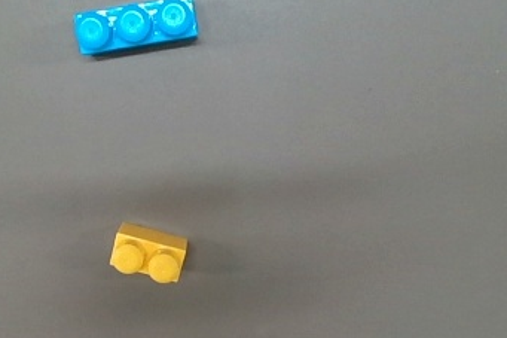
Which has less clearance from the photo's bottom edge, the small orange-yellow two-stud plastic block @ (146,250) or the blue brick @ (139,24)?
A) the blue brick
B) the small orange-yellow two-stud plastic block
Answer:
B
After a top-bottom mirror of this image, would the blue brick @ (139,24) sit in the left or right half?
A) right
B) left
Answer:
B
